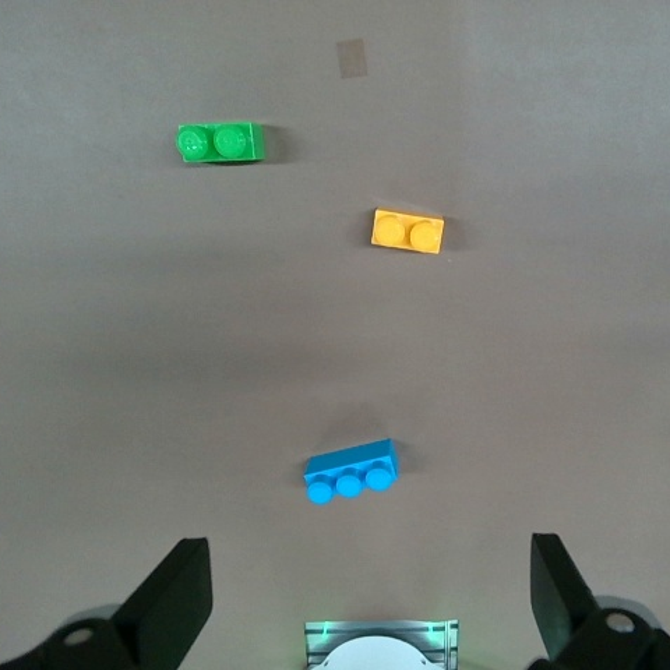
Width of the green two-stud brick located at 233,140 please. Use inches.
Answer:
Approx. 1.2 inches
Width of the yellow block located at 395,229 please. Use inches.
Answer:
Approx. 1.2 inches
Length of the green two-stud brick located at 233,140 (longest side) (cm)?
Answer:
Approx. 7.1 centimeters
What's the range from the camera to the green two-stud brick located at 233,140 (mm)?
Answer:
Approx. 447 millimeters
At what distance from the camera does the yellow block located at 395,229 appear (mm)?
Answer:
Approx. 479 millimeters
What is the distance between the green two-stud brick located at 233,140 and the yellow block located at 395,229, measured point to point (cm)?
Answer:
Approx. 15.3 centimeters
